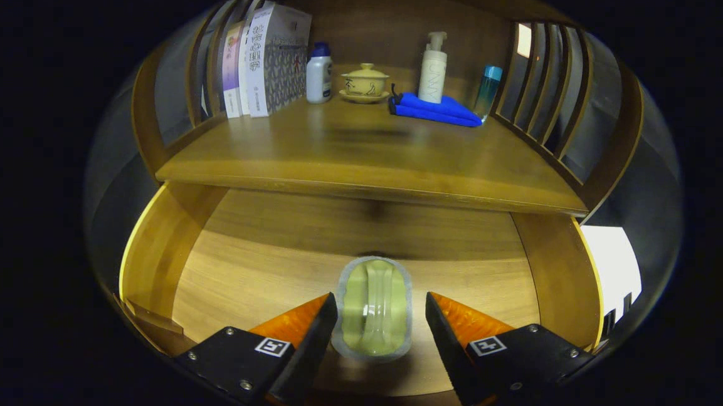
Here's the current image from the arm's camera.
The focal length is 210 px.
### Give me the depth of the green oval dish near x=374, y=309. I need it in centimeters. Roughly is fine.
Looks like 14 centimeters.

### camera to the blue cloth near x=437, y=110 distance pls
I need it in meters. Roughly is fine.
That's 0.26 meters.

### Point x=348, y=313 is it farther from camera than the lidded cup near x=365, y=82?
no

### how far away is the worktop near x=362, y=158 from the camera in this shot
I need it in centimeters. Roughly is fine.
The camera is 18 centimeters from the worktop near x=362, y=158.

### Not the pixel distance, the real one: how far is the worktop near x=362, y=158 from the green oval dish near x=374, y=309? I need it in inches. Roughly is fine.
It's about 6 inches.

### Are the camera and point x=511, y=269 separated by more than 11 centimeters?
yes

